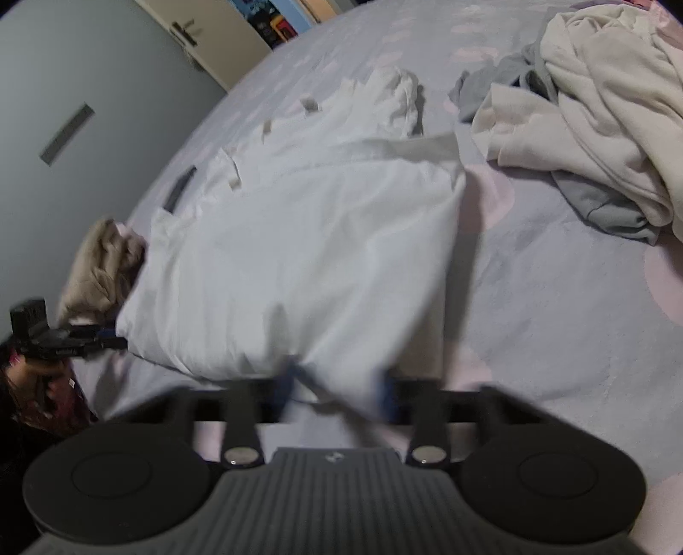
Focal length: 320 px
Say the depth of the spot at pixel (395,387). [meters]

roughly 0.095 m

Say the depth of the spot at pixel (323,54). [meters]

roughly 0.671 m

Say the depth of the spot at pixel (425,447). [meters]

roughly 0.060 m

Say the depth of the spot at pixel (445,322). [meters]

roughly 0.182 m

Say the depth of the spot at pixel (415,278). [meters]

roughly 0.140 m

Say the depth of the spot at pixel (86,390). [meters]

roughly 0.463 m

